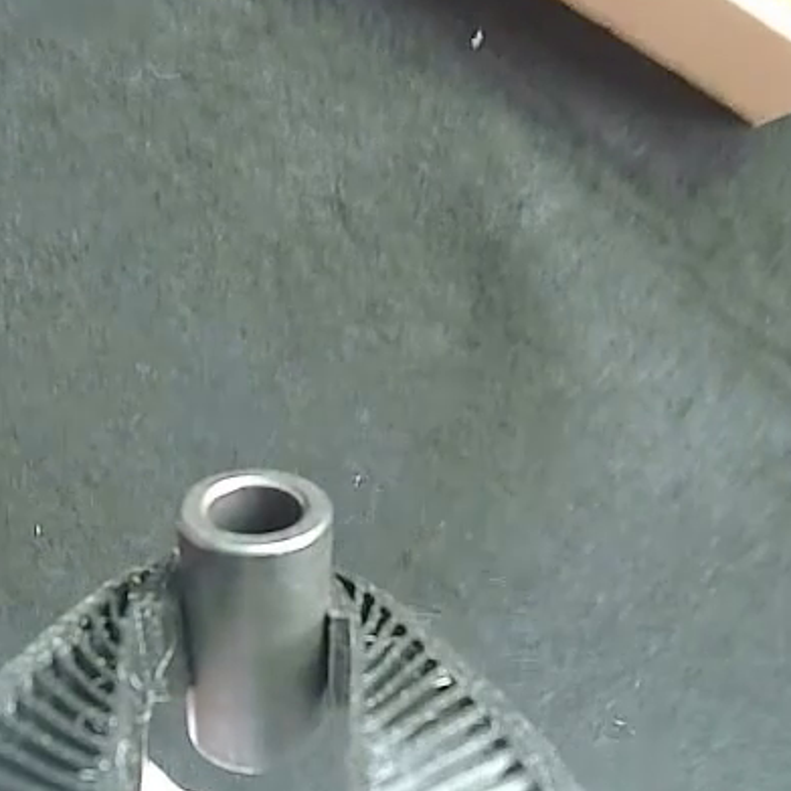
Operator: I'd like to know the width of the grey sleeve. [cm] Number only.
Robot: 1.8
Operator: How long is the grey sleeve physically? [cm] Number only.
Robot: 4.3
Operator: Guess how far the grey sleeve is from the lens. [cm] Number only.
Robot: 10.7
